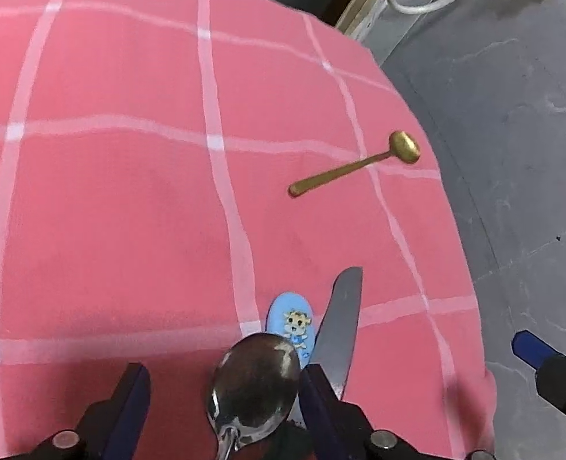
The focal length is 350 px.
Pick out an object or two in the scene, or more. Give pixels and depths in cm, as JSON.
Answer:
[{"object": "table", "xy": [58, 199], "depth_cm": 12.7}]

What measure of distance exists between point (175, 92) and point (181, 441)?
175mm

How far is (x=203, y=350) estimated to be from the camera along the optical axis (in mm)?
129

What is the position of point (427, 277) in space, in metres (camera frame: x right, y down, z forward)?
(0.091, 0.027, 0.207)

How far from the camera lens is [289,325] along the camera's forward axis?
146mm

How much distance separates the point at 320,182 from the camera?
201 millimetres

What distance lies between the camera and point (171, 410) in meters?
0.112

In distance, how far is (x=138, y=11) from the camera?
19.5cm

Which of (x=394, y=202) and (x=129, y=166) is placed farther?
(x=394, y=202)

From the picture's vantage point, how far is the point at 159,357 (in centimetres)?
12.0

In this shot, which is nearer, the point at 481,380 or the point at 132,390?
the point at 132,390

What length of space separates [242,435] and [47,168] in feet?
0.458

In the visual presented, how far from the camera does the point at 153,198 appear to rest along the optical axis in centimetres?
14.9

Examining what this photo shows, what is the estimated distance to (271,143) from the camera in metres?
0.200

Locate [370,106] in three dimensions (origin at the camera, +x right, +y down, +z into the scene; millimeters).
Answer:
(74, -103, 275)

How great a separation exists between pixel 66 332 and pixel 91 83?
5.10 inches

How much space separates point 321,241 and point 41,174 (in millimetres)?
139

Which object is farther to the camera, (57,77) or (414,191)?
(414,191)
